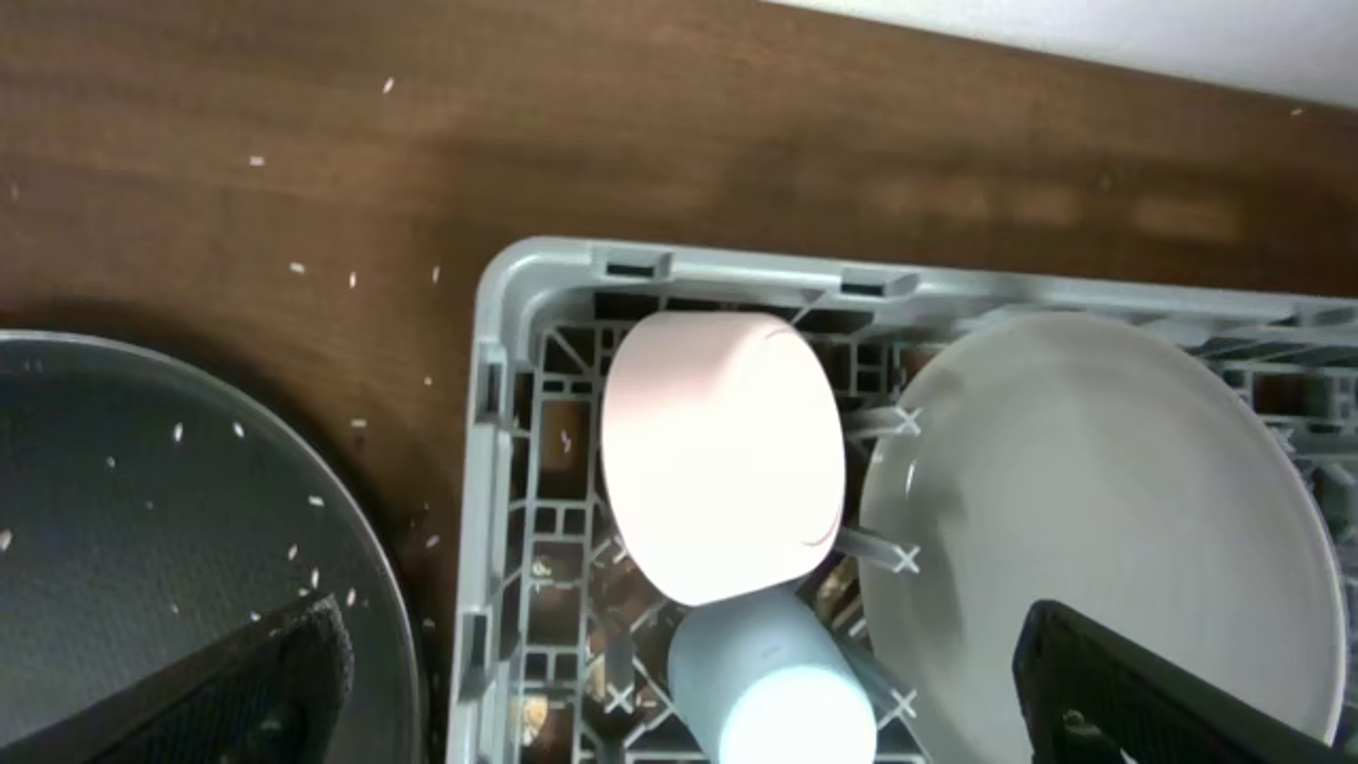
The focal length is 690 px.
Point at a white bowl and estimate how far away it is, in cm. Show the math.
Pixel: (722, 459)
Edges: (710, 312), (734, 596)
Size in the image = √((734 − 710)² + (596 − 312)²) = 285 px
Real size ≈ 10.4 cm
Depth = focal length × real size / size in the image = 690 × 10.4 / 285 = 25.2 cm
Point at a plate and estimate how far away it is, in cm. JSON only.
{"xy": [1104, 529], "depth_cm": 23.0}
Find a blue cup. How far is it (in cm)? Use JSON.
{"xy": [775, 690], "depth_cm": 23.4}
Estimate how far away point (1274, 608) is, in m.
0.179
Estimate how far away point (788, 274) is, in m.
0.259
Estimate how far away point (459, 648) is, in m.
0.235
